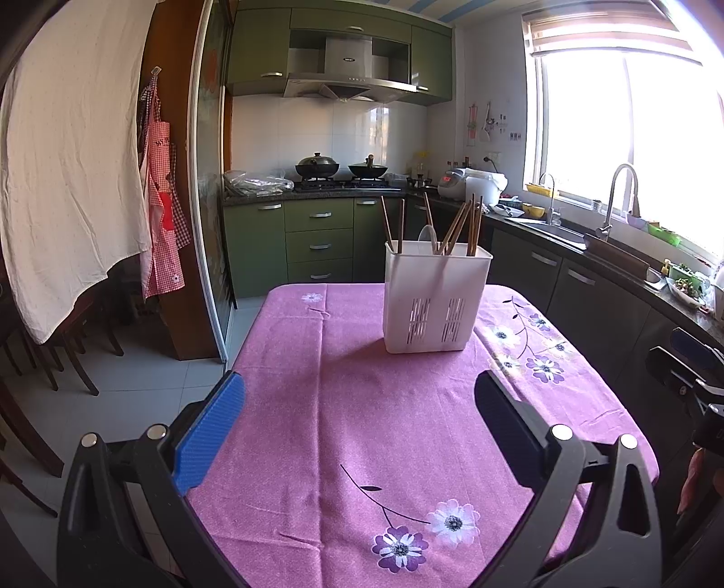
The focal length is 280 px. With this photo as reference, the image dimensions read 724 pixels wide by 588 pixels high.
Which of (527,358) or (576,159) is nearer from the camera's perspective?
(527,358)

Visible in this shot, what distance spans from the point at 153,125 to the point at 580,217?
2157 mm

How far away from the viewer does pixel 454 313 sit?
38.2cm

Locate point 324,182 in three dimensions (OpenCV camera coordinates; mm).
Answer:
(-257, -839, 1928)

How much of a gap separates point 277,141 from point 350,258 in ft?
3.698

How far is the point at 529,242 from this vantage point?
967 mm

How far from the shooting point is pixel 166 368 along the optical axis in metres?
1.287

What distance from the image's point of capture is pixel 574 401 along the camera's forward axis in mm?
297

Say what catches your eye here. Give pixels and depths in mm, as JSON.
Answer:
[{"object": "pink cloth", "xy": [362, 430], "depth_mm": 288}, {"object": "pale spoon", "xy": [428, 238], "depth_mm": 394}]

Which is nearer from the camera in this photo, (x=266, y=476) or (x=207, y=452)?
(x=207, y=452)

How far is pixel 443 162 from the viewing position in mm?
2087

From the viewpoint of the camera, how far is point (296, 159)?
2021 mm

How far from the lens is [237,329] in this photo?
168.7 centimetres

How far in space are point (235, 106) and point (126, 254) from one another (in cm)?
155.4

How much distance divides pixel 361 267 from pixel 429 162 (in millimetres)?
1205

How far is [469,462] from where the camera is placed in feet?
0.796

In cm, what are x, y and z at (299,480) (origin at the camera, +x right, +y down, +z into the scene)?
(-5.8, 18.1, 22.6)

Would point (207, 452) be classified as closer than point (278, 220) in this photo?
Yes
